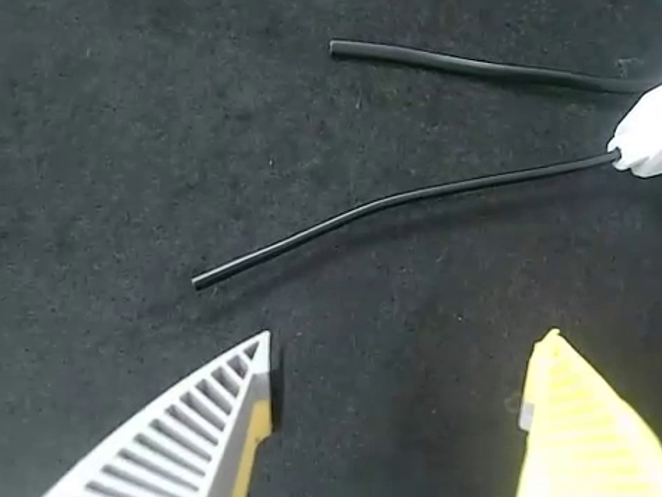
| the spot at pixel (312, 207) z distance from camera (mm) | 195 |
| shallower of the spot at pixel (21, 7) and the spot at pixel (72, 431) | spot at pixel (72, 431) |
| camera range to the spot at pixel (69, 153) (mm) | 202 |
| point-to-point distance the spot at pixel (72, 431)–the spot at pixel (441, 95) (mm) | 150 |
